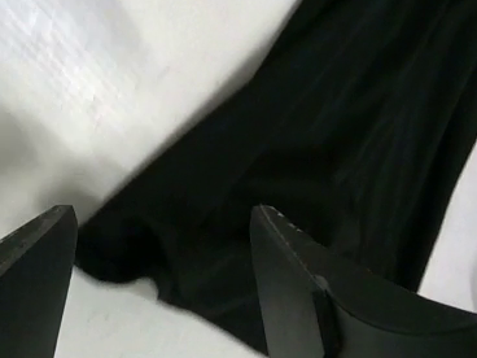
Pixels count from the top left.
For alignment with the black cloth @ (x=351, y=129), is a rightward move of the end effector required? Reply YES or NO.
YES
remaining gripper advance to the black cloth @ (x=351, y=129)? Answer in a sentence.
Along where the gripper points, the separation between its tips and the black cloth @ (x=351, y=129) is 11.3 cm.
